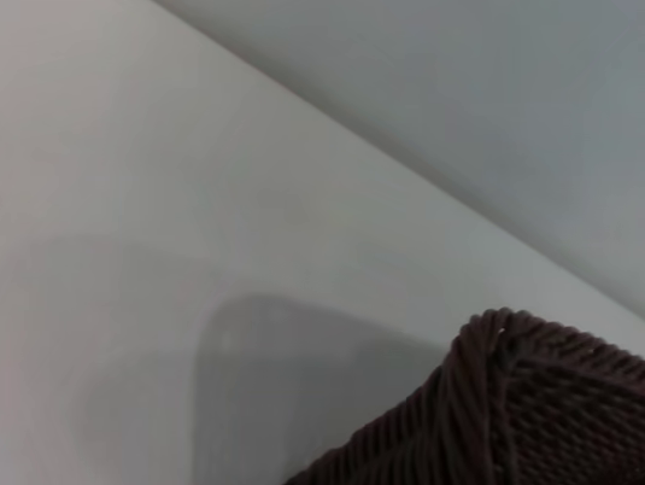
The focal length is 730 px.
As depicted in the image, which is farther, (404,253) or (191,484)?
(404,253)

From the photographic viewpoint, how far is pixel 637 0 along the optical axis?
310 millimetres

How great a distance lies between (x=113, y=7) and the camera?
0.967ft

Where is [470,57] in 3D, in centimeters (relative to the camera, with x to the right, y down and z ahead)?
(7.0, -8.7, 34.6)

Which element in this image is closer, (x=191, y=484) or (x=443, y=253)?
(x=191, y=484)

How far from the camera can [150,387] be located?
0.239 m

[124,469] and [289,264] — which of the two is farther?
[289,264]

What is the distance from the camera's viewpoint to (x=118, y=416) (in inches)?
8.98

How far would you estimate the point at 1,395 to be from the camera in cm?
20.7

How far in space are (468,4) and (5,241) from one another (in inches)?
8.38

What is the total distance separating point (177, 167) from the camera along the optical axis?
285mm

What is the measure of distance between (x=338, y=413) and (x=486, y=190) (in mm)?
199

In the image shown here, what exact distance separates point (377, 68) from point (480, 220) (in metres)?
0.123

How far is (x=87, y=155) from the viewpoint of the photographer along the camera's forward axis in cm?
25.7

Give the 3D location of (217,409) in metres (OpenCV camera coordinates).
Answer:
(-0.036, 0.057, 0.253)

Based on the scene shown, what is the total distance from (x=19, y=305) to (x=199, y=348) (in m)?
0.063

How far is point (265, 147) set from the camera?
0.326 meters

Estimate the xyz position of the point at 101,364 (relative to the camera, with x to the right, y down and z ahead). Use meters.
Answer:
(-0.069, 0.038, 0.231)

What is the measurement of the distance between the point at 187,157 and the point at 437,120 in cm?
15.2

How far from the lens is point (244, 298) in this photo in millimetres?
281

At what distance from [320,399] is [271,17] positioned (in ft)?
0.570
